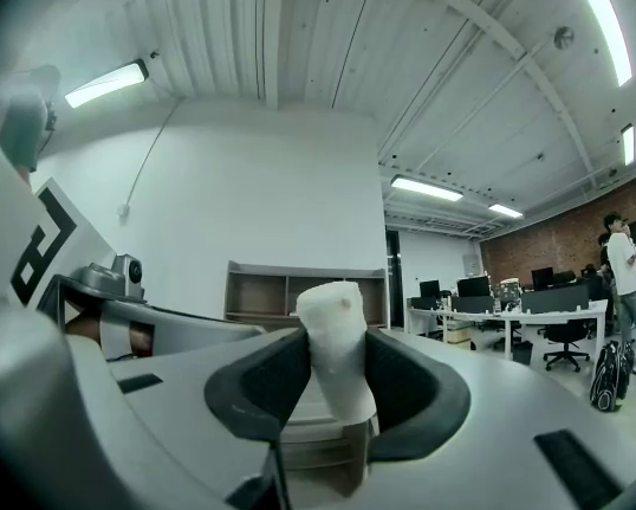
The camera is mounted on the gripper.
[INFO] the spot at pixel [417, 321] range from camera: 387.9 centimeters
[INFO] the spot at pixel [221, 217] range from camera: 107.8 centimeters
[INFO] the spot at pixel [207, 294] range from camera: 98.5 centimeters
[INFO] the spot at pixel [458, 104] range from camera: 111.1 centimeters
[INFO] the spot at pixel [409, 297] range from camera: 397.0 centimeters
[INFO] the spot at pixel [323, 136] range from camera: 130.6 centimeters
